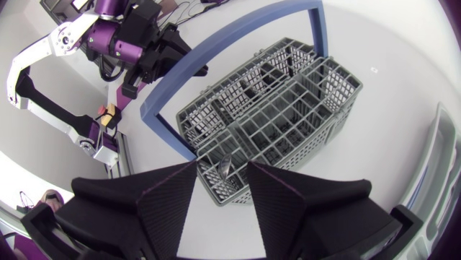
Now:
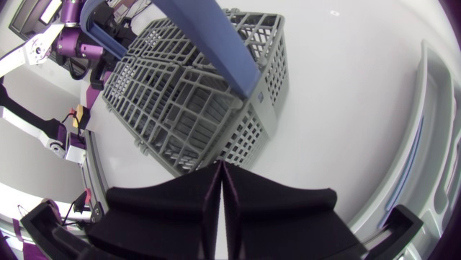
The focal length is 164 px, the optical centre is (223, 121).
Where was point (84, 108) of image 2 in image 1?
[116, 108]
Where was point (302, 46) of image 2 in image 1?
hidden
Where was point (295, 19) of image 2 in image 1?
hidden
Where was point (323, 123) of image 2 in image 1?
[357, 168]
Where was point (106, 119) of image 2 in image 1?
[145, 127]
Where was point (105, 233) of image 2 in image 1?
on the gripper
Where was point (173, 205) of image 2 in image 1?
on the gripper
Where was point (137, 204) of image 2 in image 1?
on the gripper
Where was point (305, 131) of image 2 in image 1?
[344, 173]
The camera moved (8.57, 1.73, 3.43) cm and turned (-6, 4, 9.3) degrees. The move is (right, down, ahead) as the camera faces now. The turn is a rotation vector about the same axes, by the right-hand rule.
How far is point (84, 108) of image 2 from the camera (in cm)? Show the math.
In image 1: (116, 108)
Lens distortion: too large to triangulate
Depth by eye ~ 48.4 cm
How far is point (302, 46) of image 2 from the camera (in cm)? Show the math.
In image 1: hidden, so can't triangulate
Depth by eye ~ 22.6 cm
